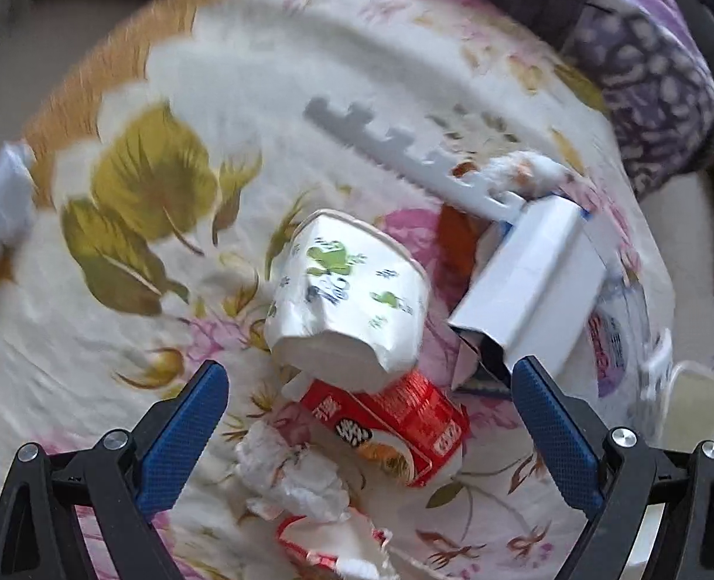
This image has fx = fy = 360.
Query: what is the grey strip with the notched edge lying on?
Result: the floral cloth and some clutter
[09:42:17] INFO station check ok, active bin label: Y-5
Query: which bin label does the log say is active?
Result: Y-5
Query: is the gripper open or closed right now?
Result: the gripper is open, with its two fingers spread apart.
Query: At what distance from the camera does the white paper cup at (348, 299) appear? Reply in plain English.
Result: From where the picture was taken, the white paper cup at (348, 299) is about 6.0 in away.
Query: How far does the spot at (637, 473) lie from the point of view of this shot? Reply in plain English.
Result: In this image, the depth of the spot at (637, 473) is roughly 2.0 in.
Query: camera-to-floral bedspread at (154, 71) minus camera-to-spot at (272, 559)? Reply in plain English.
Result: The range offset of the floral bedspread at (154, 71) beyond the spot at (272, 559) is 1.7 in.
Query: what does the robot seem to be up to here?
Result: it looks like it's clearing up trash from a cloth-covered table.
